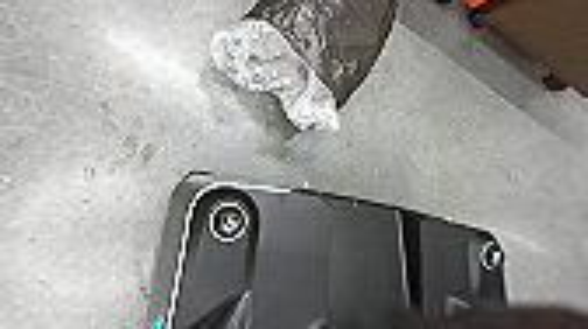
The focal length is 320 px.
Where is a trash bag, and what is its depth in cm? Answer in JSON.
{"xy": [295, 54], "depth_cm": 61.4}
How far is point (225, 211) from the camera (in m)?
0.44
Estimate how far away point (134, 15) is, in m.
0.71
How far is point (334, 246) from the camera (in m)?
0.56
